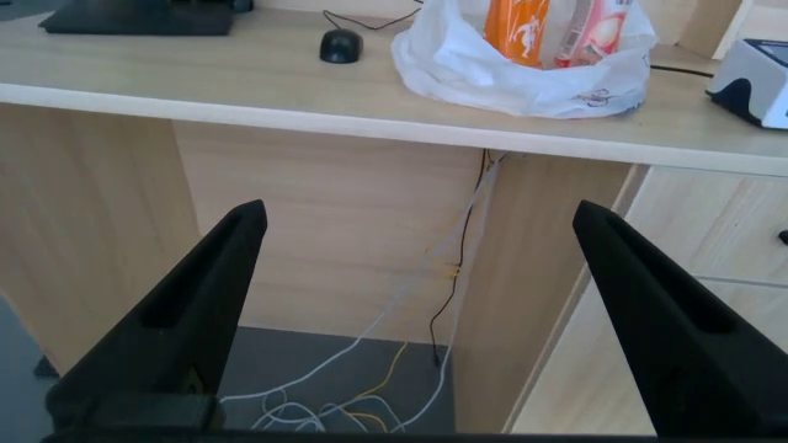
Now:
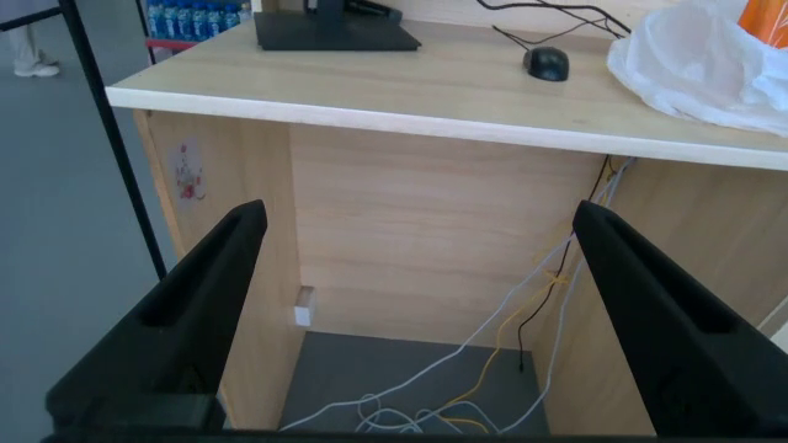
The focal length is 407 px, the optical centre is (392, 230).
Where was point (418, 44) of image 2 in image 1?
[226, 29]
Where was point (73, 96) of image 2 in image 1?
hidden
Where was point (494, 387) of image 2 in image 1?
[403, 381]
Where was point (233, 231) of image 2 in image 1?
on the gripper
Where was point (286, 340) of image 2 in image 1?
hidden
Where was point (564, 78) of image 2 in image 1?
[354, 59]
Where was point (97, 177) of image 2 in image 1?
hidden
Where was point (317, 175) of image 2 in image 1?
[204, 165]
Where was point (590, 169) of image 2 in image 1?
[472, 160]
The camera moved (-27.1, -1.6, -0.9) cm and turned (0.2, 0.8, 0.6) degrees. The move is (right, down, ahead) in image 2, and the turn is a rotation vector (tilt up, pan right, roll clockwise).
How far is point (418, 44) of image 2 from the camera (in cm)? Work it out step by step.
In image 1: (226, 29)
Lens distortion: small
With the camera's turn undone = (226, 29) rotated by (-0.2, -0.8, -0.6) degrees = (218, 31)
Shift in x = 218 − 418 = -200 px
Pixels from centre = 218 − 392 = -174 px
Depth = (focal length × move right − pixels from centre × move ahead) ÷ shift = (407 × (-27.1) − (-174) × (-0.9)) ÷ (-200) = (-11029.7 − 156.6) ÷ (-200) = -11186.3 ÷ (-200) = 55.9 cm
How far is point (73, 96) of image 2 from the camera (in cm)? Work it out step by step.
In image 1: hidden, so can't triangulate
Depth ≈ 218.0 cm
